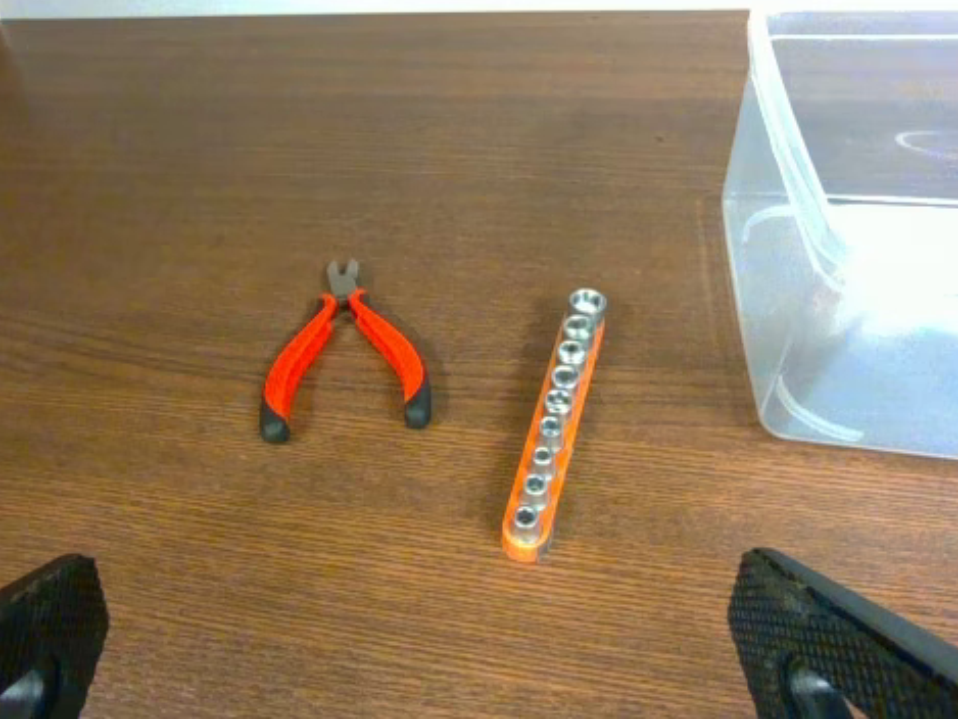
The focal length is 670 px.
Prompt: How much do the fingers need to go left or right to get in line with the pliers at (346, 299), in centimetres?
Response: 3.7 centimetres to the left or so.

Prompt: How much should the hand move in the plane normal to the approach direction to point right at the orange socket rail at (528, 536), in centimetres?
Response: Move 3.7 centimetres to the right and 8.5 centimetres down.

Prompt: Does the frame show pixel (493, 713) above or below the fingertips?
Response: Pixel (493, 713) appears below the fingertips in the frame.

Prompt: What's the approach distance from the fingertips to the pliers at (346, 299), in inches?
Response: Still 9.0 inches.

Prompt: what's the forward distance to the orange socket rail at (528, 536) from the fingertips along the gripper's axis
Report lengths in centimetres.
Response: 10.7 centimetres.

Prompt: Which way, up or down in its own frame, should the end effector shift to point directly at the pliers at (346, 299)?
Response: In the gripper's frame, the vertical direction toward the pliers at (346, 299) is down.

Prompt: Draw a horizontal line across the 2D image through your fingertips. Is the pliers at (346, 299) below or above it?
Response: The pliers at (346, 299) appears above the fingertips in the 2D image.

